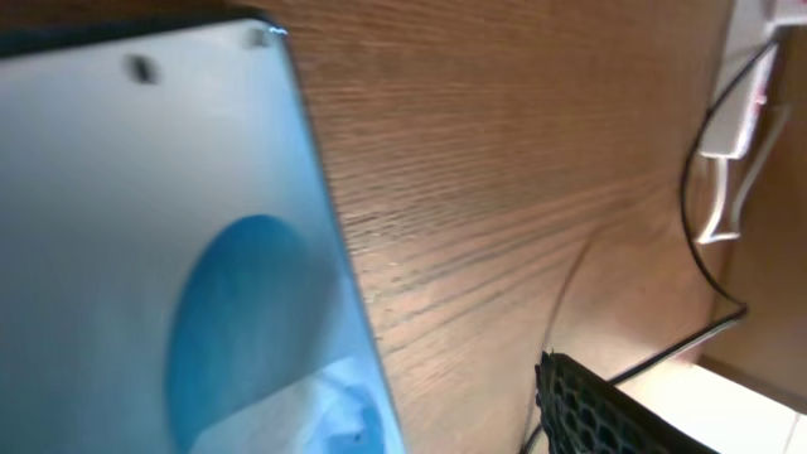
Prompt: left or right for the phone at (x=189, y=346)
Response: left

